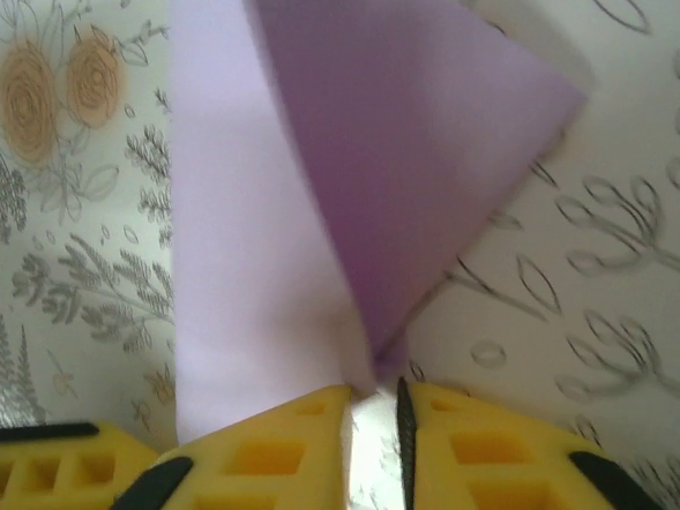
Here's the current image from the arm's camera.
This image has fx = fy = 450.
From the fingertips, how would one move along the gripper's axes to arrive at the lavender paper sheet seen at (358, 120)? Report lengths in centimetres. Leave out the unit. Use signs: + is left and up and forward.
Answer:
0.4, 5.4, 2.3
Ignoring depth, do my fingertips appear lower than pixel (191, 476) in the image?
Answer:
no
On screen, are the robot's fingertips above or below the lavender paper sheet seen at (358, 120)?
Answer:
below
